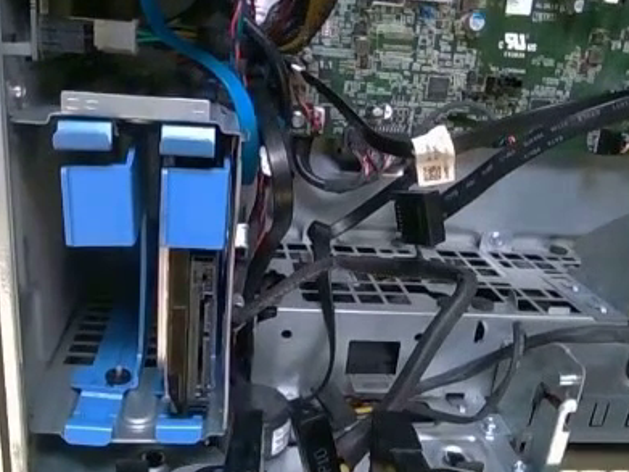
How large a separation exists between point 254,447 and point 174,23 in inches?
7.16

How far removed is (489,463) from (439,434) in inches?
0.94

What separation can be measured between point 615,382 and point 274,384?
0.165m

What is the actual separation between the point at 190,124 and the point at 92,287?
16.0 cm

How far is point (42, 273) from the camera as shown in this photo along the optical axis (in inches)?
9.10

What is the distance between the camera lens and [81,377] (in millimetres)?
245

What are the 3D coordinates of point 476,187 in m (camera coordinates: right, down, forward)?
(0.046, -0.014, 0.187)

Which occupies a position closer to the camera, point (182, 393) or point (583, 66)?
point (182, 393)

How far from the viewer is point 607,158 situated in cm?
37.6

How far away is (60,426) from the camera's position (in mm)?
219

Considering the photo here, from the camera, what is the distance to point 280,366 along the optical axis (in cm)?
28.6

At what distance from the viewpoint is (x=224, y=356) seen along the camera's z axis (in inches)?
8.93

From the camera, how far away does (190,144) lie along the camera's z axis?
186mm

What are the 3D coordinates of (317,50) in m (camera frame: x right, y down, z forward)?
(0.001, -0.093, 0.320)

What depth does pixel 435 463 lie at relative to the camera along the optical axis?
256 mm

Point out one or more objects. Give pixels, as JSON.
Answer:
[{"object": "black cable", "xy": [254, 248]}]

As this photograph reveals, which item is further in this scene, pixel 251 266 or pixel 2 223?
pixel 251 266

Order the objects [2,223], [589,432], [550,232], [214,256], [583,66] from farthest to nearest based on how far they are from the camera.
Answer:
[550,232], [583,66], [589,432], [214,256], [2,223]
